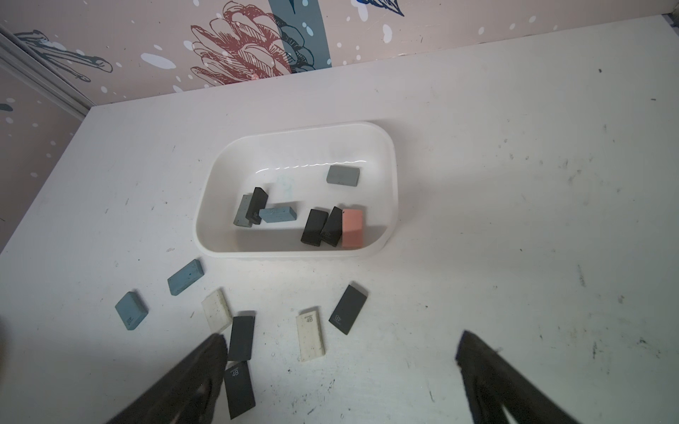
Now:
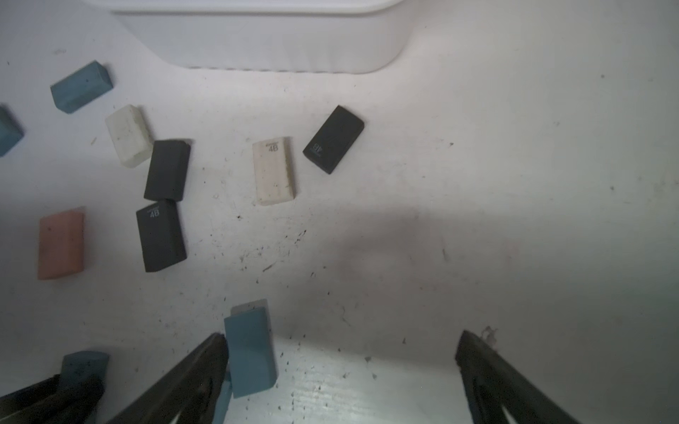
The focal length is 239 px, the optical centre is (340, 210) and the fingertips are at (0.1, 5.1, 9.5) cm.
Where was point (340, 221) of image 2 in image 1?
[357, 371]
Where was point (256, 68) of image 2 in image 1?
[294, 257]
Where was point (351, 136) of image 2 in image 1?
[359, 306]
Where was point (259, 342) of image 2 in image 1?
out of view
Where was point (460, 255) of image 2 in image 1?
[442, 396]
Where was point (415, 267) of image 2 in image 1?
[412, 407]
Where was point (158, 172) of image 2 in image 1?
[236, 341]
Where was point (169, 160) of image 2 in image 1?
[244, 332]
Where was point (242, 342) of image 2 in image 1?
out of view
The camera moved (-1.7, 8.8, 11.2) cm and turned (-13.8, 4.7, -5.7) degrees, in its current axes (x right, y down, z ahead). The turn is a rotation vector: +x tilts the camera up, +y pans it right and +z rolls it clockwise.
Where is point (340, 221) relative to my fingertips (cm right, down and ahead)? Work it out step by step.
In image 1: (357, 371)
Lens distortion: small, but non-square pixels can throw off triangulation
Depth ≈ 17.3 cm
Right of the camera = (x − centre x) × depth / focal length = (340 − 340) × 17.3 / 239 = 0.0 cm
Down from the camera = (y − centre y) × depth / focal length = (221 − 210) × 17.3 / 239 = 0.8 cm
From the fingertips = (right, down, depth) − fingertips = (0.0, 0.8, 17.3) − (0.1, 5.1, 9.5) = (-0.1, -4.3, 7.8) cm
If I closed now, would that point be between the fingertips? no
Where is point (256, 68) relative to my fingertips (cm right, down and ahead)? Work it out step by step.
In image 1: (294, 257)
Lens distortion: small, but non-square pixels can throw off triangulation
Depth ≈ 19.6 cm
Right of the camera ≈ -6.9 cm
Down from the camera ≈ -10.9 cm
From the fingertips = (right, down, depth) − fingertips = (-6.9, -10.9, 19.6) − (0.1, 5.1, 9.5) = (-7.0, -16.0, 10.1) cm
If I closed now, would that point be between the fingertips? no
